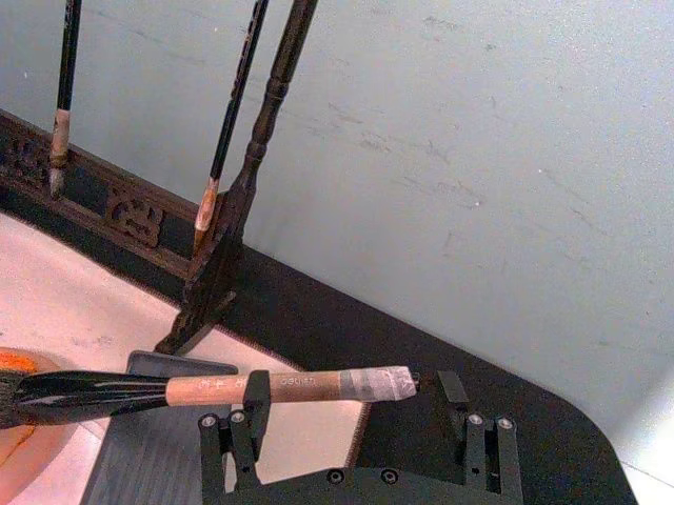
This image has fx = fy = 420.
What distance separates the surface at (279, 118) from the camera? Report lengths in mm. 436 mm
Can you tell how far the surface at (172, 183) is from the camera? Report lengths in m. 0.500 m
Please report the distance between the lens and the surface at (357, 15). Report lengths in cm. 38.1 cm
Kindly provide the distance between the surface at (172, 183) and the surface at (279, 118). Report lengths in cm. 16.3 cm
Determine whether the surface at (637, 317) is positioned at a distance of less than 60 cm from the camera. yes
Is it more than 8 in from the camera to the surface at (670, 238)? yes
